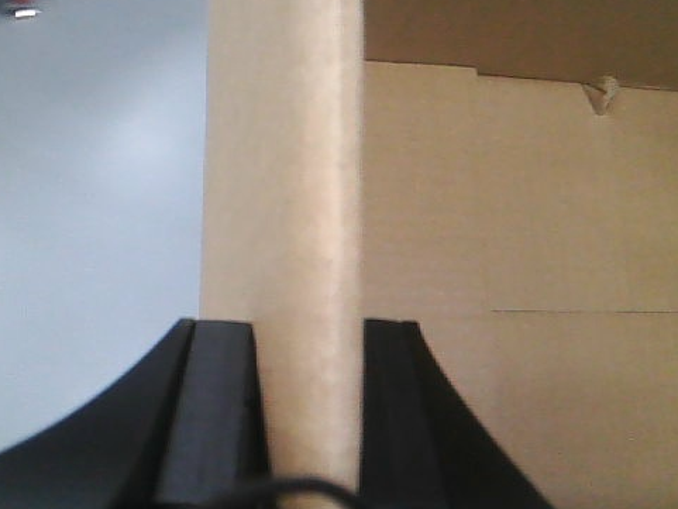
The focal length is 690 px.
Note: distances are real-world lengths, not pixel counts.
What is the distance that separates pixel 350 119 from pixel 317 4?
0.021 meters

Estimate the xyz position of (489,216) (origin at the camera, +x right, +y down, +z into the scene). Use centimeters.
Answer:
(7.4, -1.9, 35.3)

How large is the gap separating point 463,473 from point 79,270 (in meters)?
1.386

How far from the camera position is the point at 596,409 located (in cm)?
35.1

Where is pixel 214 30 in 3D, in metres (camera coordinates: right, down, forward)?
(-0.038, -0.070, 0.210)

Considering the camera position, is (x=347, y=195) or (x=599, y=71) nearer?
(x=347, y=195)

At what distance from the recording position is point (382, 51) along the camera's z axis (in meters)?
0.342

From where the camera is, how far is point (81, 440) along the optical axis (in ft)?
0.250

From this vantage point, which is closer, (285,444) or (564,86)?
(285,444)

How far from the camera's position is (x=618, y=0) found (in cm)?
31.5

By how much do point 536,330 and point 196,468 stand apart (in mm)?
290

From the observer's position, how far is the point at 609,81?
389 mm

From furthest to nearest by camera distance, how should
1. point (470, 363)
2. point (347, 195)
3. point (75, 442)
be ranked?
point (470, 363)
point (347, 195)
point (75, 442)

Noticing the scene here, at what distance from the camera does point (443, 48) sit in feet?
1.128

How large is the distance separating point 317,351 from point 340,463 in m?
0.015

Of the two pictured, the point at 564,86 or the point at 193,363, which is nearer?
the point at 193,363

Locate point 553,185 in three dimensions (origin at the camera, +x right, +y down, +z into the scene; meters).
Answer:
(0.110, -0.036, 0.369)

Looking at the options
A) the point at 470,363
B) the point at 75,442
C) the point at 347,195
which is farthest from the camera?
the point at 470,363

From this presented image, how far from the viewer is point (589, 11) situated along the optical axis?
32.3 centimetres

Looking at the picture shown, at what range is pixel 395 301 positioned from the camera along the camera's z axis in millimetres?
329

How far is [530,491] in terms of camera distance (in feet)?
0.261

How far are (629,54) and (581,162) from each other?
2.33 inches
